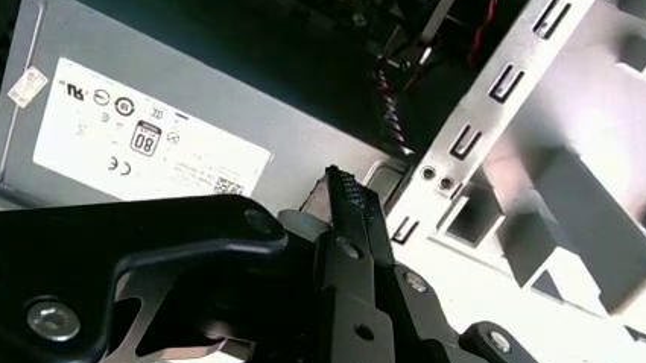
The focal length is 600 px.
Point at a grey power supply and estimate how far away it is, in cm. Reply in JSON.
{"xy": [157, 82], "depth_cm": 20.3}
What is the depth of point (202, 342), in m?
0.12
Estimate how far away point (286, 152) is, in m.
0.21
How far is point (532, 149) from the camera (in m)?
0.37
